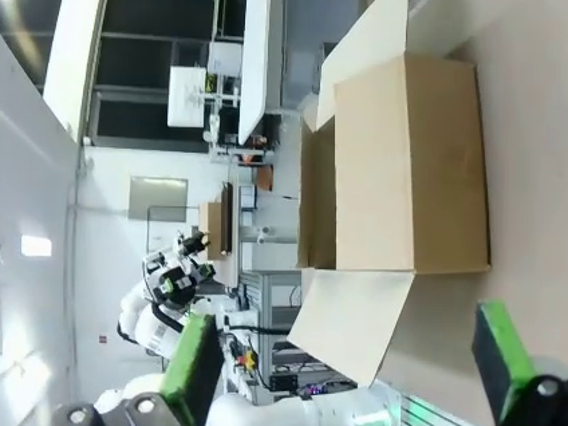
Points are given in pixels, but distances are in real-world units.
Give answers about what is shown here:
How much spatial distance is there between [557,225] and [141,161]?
513.4 cm

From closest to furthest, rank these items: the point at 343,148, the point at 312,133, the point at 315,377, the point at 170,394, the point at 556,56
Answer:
the point at 170,394 < the point at 556,56 < the point at 343,148 < the point at 312,133 < the point at 315,377

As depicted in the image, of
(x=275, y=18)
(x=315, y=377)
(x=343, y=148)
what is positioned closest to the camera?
(x=343, y=148)

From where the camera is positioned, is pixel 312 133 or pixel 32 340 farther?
pixel 32 340

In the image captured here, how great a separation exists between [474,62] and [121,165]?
501.7 cm

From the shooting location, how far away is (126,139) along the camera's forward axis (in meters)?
5.075

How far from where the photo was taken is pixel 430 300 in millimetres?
637

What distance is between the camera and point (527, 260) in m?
0.448

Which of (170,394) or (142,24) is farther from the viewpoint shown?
(142,24)

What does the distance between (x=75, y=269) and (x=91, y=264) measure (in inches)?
7.68

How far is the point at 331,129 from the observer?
768mm

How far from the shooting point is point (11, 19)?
4.291 m

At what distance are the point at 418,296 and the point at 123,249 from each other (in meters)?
4.901

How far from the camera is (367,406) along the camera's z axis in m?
1.005

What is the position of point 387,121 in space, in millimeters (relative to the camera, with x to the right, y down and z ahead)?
(114, -101, 520)

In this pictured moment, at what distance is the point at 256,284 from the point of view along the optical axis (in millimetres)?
2500

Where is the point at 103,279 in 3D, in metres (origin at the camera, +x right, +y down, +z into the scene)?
(-1.986, 0.741, 5.090)

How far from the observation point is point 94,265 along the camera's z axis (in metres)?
5.064

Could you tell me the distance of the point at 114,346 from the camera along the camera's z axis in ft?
16.766

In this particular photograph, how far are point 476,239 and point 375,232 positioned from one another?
4.41 inches

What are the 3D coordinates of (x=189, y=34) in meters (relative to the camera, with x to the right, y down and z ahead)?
(-1.092, -1.987, 5.153)

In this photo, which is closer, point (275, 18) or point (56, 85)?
point (275, 18)

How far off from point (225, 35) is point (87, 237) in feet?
8.899
